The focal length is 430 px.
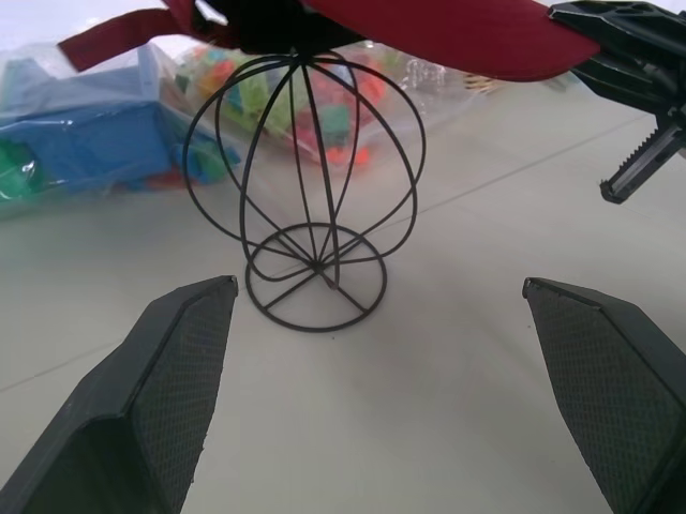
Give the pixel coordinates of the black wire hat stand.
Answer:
[311,202]

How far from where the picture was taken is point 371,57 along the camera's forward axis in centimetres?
52.1

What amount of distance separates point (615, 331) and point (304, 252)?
1.074ft

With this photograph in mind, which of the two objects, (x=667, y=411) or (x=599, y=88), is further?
(x=599, y=88)

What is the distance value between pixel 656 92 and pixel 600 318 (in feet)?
0.515

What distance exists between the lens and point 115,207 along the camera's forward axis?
16.71 inches

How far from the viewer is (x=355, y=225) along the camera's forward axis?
0.417m

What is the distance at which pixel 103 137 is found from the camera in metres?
0.363

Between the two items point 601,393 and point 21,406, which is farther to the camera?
point 21,406

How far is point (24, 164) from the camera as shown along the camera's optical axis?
359 mm

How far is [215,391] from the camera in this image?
0.289ft

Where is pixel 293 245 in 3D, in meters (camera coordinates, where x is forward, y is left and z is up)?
(0.397, 0.047, 0.013)

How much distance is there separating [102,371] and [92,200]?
433mm

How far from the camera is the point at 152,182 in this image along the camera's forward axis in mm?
439

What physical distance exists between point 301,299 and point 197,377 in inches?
11.07

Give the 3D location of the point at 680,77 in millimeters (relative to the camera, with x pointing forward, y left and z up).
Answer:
(169, -137, 74)

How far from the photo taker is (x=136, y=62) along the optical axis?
42.0 centimetres

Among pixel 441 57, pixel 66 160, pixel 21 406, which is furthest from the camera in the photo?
pixel 66 160
